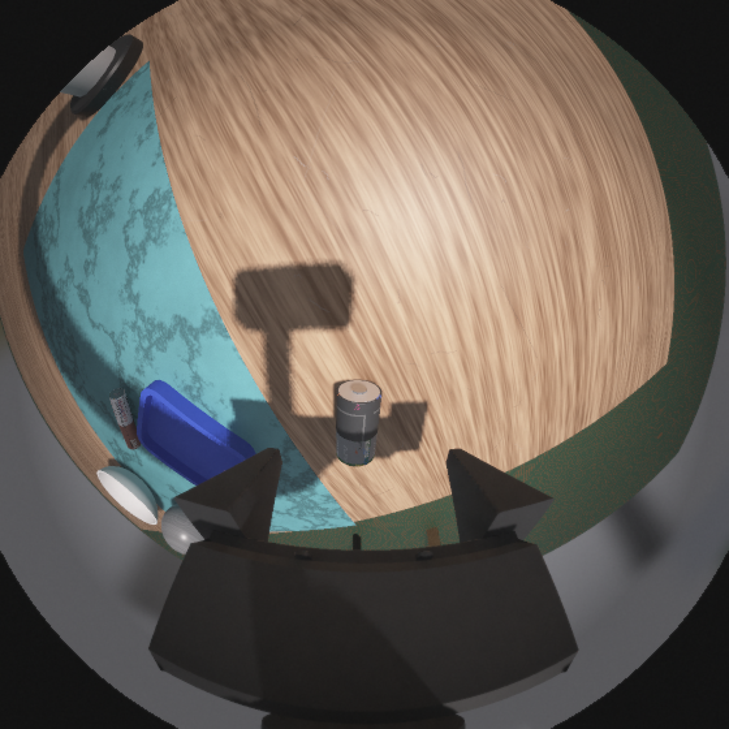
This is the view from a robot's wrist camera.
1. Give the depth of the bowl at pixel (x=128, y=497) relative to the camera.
It's roughly 0.227 m from the lens.
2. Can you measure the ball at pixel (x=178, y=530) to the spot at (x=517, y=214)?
roughly 0.402 m
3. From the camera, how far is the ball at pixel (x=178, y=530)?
Depth: 0.184 m.
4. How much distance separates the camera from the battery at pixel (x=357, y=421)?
Maybe 0.136 m.
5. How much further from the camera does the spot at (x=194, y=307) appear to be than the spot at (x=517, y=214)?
Estimated 0.024 m.
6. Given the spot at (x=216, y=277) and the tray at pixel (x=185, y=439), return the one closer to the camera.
the spot at (x=216, y=277)
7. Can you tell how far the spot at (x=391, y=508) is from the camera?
Roughly 0.217 m from the viewpoint.
